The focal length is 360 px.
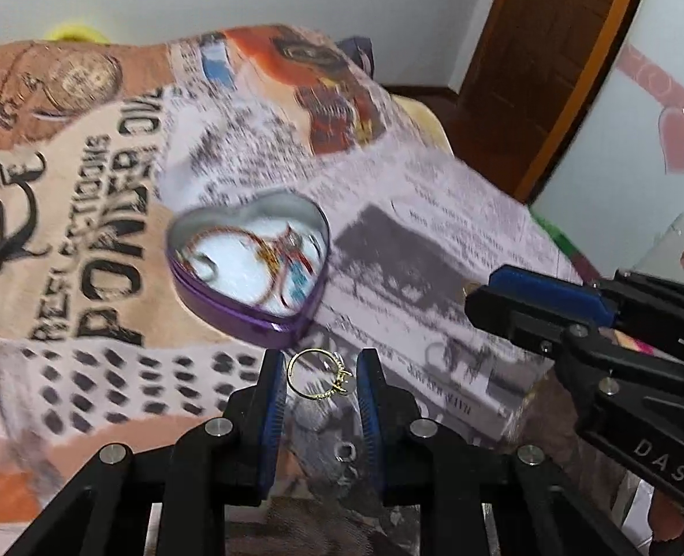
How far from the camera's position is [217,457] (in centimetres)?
7.0

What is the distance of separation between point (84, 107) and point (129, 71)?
0.10 meters

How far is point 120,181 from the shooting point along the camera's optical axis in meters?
0.23

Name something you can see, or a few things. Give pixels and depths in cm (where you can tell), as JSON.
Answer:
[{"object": "small stone setting", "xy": [341, 380], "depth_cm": 18.7}, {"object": "red cord bracelet", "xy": [267, 256]}]

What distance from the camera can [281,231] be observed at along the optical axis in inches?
8.67

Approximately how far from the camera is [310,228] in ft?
0.72

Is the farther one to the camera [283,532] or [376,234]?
[376,234]

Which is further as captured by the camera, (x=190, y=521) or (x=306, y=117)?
(x=306, y=117)

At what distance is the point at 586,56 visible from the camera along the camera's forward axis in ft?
3.74

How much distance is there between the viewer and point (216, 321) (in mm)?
188

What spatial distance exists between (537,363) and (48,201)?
364mm

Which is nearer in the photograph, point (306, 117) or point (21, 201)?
point (21, 201)

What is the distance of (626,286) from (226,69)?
25.28 inches

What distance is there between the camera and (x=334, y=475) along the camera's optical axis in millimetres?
149

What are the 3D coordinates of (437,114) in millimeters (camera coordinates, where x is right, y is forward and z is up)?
(561, 1859, 941)

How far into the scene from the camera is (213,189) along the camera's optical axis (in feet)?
0.84

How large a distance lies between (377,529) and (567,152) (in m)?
1.28

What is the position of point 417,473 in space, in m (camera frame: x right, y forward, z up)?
(0.017, 0.069, -0.043)
